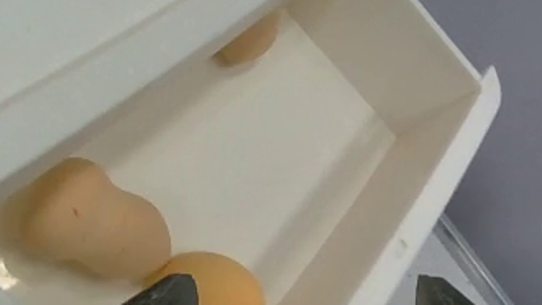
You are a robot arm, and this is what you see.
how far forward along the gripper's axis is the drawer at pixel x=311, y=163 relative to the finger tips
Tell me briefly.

Something like 15.5 cm.

